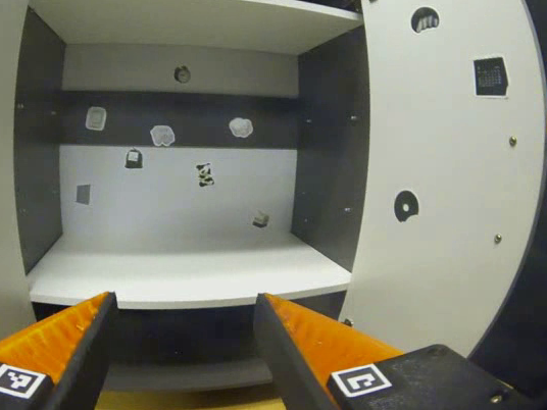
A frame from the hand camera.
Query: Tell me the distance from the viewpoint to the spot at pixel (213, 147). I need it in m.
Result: 0.61
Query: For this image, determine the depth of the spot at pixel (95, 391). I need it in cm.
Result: 9
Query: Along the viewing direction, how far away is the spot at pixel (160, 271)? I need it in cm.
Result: 46
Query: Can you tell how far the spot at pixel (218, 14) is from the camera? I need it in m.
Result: 0.39
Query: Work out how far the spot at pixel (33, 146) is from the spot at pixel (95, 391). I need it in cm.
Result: 41
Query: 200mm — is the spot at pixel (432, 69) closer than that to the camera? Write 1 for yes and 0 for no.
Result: 0
